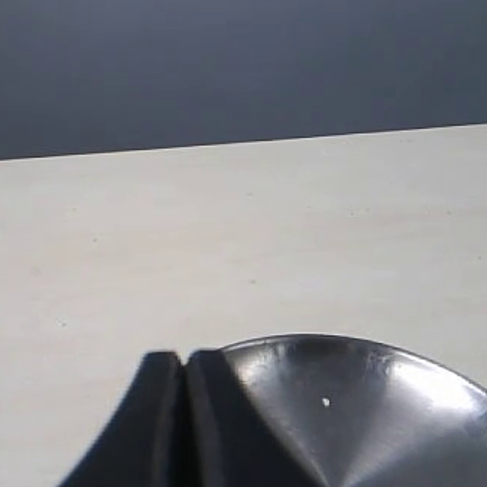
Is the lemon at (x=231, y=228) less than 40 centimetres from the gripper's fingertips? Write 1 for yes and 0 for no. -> not visible
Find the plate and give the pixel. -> (x=421, y=472)
